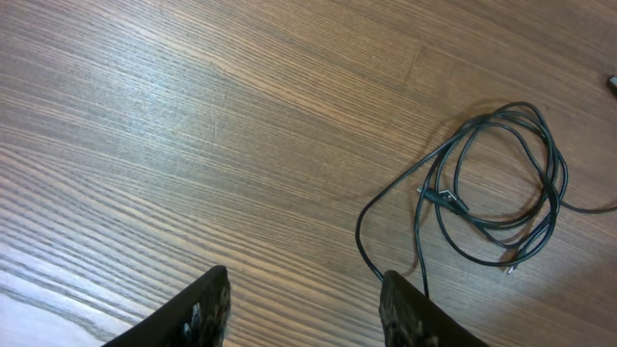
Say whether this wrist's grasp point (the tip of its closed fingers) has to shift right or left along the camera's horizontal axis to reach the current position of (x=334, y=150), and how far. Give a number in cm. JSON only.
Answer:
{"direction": "right", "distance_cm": 2.3}

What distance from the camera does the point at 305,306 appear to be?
276 millimetres

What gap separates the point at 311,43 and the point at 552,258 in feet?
1.027

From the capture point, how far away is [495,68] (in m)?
0.297

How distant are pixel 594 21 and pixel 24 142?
0.532 meters

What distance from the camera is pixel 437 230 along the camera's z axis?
0.955 feet

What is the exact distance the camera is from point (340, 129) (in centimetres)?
27.9

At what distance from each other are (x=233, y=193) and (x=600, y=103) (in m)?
0.371

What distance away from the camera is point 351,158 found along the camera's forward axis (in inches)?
11.03

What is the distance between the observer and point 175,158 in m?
0.261

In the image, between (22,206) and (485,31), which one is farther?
(485,31)

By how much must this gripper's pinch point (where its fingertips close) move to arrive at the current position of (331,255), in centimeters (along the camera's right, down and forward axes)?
(2.1, 3.9, 18.3)

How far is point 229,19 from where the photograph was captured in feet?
0.872

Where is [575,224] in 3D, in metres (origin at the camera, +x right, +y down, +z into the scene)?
(0.266, 0.050, 0.310)

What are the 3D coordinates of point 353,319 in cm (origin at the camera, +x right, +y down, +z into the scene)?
(4.0, 13.1, 28.2)

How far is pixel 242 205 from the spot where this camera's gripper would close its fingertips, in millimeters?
182

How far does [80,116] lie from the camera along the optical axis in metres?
0.252

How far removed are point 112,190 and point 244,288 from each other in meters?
0.137

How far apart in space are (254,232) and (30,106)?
206mm

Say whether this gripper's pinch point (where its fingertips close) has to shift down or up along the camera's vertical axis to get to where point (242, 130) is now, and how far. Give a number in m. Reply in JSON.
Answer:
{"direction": "up", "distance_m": 0.071}

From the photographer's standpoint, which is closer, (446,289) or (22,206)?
(22,206)

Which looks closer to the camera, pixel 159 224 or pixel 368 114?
pixel 159 224

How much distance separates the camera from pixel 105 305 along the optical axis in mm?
256

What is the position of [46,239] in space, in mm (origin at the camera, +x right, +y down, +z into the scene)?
(-212, 53, 250)
